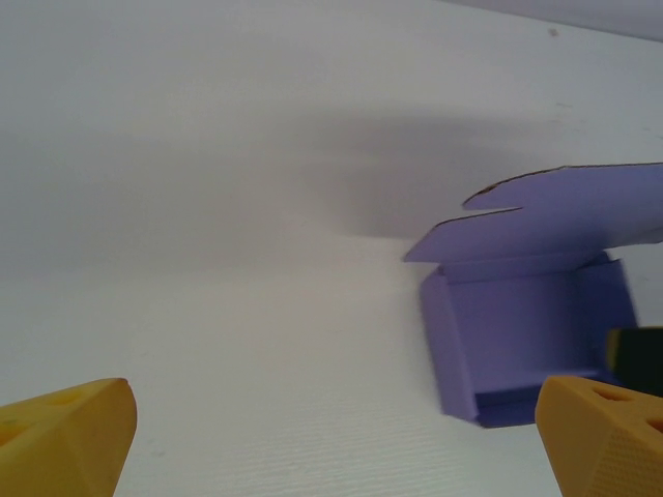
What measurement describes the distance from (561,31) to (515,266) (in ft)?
1.242

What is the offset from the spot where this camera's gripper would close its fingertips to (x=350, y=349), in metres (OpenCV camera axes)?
(0.015, 0.042, 0.215)

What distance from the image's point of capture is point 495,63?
0.470 metres

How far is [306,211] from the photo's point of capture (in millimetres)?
340

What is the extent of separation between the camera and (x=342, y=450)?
0.279 m

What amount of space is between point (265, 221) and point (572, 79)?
17.05 inches

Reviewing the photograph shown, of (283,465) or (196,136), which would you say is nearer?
(283,465)

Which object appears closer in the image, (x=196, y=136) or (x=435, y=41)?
(x=196, y=136)

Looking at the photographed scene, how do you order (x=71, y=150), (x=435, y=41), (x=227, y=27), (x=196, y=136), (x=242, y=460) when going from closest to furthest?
(x=242, y=460) → (x=71, y=150) → (x=196, y=136) → (x=227, y=27) → (x=435, y=41)

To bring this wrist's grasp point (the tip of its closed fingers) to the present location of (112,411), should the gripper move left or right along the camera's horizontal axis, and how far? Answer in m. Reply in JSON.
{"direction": "left", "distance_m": 0.047}

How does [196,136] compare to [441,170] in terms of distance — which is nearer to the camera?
[196,136]

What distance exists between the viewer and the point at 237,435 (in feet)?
0.878

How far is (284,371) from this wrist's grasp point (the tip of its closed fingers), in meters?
0.207

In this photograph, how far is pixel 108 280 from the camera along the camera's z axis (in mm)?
282

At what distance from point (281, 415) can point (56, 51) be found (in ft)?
1.104

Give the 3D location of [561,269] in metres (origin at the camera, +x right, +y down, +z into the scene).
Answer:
(0.214, 0.019, 0.369)

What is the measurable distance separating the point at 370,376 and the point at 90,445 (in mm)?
246

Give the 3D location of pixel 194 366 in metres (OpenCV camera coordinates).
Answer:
(-0.091, 0.080, 0.276)

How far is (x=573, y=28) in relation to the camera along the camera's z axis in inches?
21.06

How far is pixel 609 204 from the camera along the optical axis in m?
0.233

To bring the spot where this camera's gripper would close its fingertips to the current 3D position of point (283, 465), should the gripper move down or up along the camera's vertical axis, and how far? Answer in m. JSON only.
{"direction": "down", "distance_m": 0.109}

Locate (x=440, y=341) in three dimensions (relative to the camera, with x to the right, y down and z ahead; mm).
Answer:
(86, 71, 310)

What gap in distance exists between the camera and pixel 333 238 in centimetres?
33.8

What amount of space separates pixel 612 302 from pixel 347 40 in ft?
1.155

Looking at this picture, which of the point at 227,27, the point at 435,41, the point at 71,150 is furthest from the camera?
the point at 435,41

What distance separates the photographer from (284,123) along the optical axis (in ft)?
1.200

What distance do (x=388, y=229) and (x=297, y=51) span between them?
20.1 centimetres
